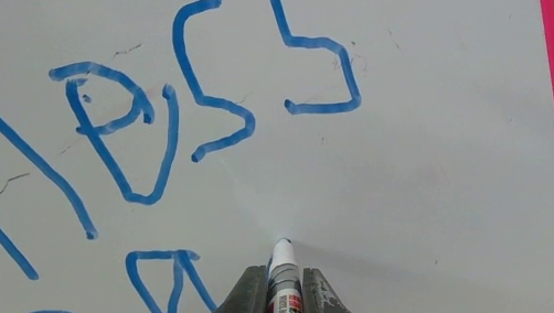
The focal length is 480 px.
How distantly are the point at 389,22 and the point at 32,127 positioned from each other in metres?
0.120

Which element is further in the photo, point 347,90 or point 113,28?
point 347,90

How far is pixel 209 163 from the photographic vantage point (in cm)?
16.7

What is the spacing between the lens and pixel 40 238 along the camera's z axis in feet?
0.531

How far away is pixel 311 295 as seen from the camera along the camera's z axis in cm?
11.2

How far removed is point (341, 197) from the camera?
0.599ft

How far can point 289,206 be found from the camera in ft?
0.587

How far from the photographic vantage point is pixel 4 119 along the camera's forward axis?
0.148 m

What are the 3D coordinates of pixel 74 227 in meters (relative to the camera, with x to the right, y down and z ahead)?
(-0.069, 0.024, 0.163)

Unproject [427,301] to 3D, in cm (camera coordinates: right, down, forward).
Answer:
(6.8, 6.6, 20.9)

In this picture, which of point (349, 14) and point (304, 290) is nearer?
point (304, 290)

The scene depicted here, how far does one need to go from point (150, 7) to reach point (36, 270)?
3.82 inches

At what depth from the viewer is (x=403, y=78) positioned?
0.173 meters

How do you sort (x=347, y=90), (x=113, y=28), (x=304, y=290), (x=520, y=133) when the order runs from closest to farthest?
(x=304, y=290)
(x=113, y=28)
(x=347, y=90)
(x=520, y=133)

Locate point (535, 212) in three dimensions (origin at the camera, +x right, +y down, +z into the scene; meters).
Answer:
(0.115, 0.025, 0.206)

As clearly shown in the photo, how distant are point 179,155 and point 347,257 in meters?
0.079

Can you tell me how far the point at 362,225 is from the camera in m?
0.189

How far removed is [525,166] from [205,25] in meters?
0.141

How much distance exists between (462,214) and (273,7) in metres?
0.115

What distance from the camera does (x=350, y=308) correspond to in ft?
0.662

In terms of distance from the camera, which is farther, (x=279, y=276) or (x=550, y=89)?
(x=550, y=89)

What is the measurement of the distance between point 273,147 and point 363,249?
0.196 ft

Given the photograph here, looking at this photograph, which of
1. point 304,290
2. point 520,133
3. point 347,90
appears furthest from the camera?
point 520,133
